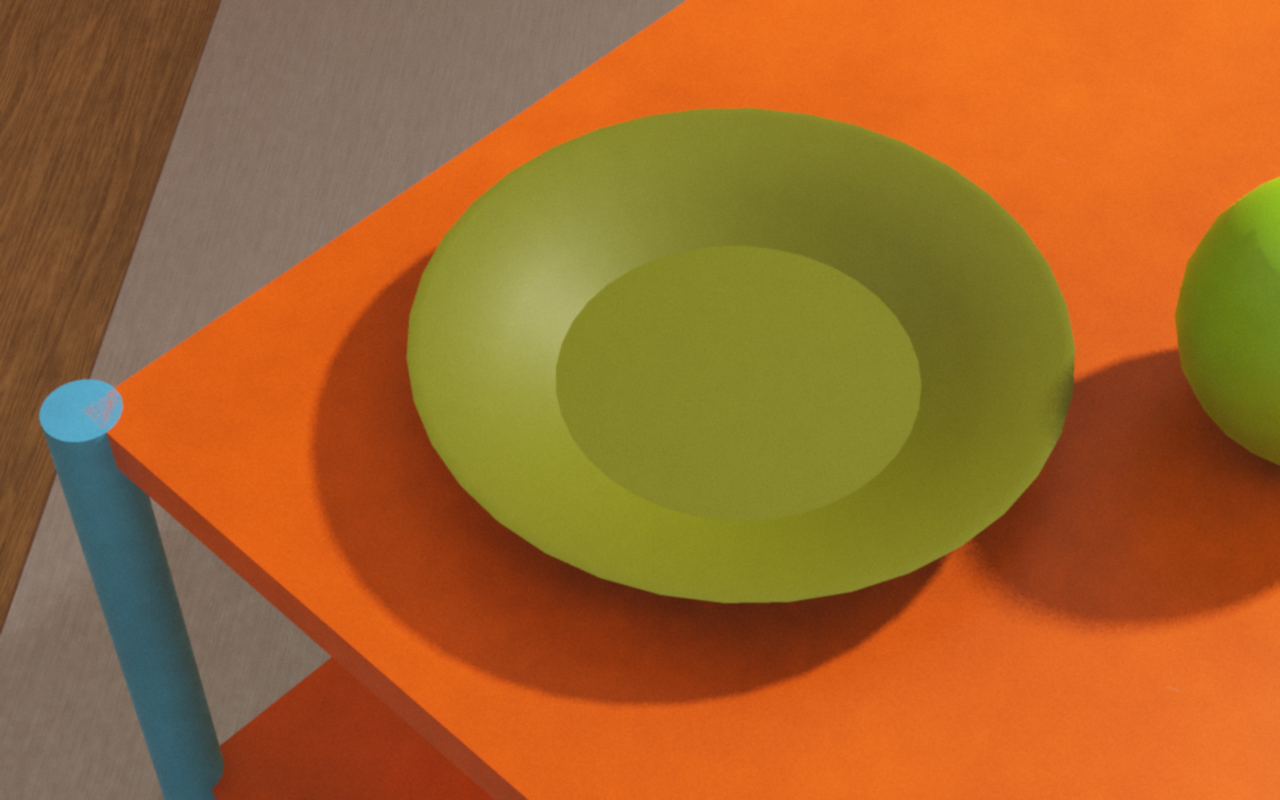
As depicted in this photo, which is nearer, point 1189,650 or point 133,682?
point 1189,650

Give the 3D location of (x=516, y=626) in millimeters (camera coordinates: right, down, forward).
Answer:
(-27, 50, 487)

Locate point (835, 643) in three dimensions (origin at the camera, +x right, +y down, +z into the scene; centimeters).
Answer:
(4.3, 5.4, 48.4)

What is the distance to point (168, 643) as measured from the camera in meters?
0.59

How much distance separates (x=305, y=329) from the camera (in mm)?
546

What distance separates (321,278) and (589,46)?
0.35 meters

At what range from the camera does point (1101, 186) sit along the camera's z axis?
578 millimetres

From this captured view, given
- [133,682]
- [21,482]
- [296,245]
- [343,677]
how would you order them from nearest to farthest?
1. [133,682]
2. [343,677]
3. [296,245]
4. [21,482]

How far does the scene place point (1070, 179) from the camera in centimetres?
58.0

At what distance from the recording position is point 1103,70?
60.8 centimetres

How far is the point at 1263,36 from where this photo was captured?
2.025ft

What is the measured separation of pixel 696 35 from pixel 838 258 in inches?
3.91

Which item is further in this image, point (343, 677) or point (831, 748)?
point (343, 677)

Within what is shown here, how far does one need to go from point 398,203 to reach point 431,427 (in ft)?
0.32

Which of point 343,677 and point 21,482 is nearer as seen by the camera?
point 343,677

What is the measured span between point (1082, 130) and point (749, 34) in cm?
9.7

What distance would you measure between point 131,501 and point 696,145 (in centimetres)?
16.9

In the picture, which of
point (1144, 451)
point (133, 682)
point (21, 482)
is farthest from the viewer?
point (21, 482)

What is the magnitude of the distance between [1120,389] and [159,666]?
266 mm

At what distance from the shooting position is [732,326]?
540 millimetres

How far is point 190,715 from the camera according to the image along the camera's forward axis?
0.62m

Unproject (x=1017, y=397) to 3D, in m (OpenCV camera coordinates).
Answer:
(0.088, -0.001, 0.510)

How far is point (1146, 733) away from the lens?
468 millimetres
